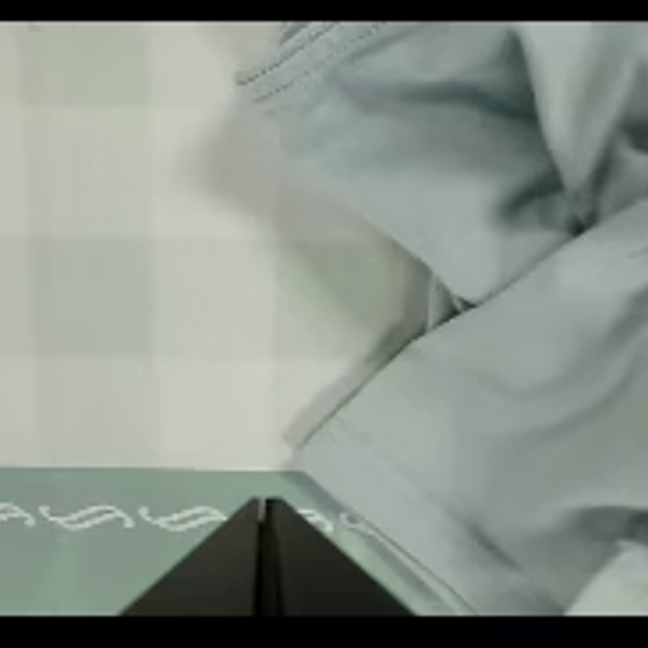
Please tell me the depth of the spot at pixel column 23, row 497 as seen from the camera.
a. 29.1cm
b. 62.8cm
a.
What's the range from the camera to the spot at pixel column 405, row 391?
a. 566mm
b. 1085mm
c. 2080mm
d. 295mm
d.
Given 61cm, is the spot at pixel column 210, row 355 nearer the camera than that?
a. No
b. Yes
b.
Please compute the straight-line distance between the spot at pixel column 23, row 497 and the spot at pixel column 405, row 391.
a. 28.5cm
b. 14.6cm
b.
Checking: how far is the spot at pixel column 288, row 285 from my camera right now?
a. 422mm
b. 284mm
b.
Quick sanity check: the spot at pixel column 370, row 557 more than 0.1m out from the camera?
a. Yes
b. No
a.
